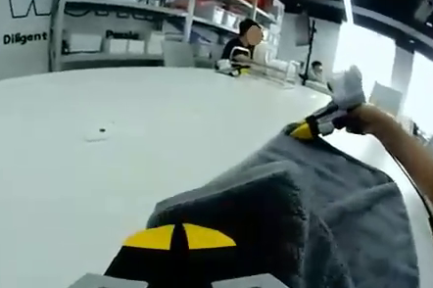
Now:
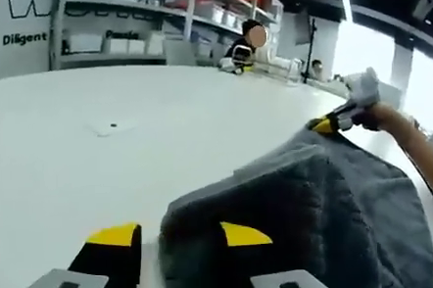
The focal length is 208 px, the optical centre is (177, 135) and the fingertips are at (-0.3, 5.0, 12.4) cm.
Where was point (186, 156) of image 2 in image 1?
[173, 160]
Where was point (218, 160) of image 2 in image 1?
[208, 162]
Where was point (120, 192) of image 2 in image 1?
[110, 195]
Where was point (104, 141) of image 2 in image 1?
[97, 145]
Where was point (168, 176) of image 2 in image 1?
[155, 180]
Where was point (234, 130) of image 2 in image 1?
[223, 135]
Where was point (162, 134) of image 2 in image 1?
[152, 139]
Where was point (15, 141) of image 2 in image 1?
[13, 145]
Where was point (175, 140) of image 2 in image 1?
[164, 145]
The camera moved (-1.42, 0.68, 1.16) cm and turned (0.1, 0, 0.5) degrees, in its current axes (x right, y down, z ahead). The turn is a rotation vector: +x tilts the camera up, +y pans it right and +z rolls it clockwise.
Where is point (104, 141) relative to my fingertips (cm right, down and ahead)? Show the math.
In image 1: (97, 145)
Lens distortion: small
Without the rotation = (97, 145) rotated by (-0.1, 0, -0.5) degrees = (97, 146)
Shift in x = 97 - 104 = -7 px, too small to triangulate
Depth by eye: about 24.4 cm
Right of the camera: about -9.0 cm
Down from the camera: about 0.8 cm
From the fingertips = (right, down, depth) - fingertips = (-9.0, 0.8, 24.4) - (-0.3, 5.0, 12.4) = (-8.7, -4.2, 12.0) cm
Would closing now pinch that exact spot? no
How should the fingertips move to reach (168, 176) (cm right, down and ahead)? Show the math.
In image 1: (155, 180)
Lens distortion: small
Without the rotation = (155, 180) rotated by (-0.1, 0, -0.5) degrees = (155, 181)
Shift in x = 155 - 168 = -13 px
Pixels from centre = 155 - 177 = -22 px
Depth = (focal length * move right - pixels from centre * move ahead) / shift = (208 * (-1.42) - (-22) * 1.16) / (-13) = (-295.36 - (-25.52)) / (-13) = -269.84 / (-13) = 20.8 cm
Right of the camera = (x - centre x) * depth / focal length = (168 - 177) * 20.8 / 208 = -0.9 cm
Down from the camera = (y - centre y) * depth / focal length = (176 - 135) * 20.8 / 208 = 4.1 cm
From the fingertips = (right, down, depth) - fingertips = (-0.9, 4.1, 20.8) - (-0.3, 5.0, 12.4) = (-0.6, -0.9, 8.4) cm
Would closing now pinch that exact spot? no
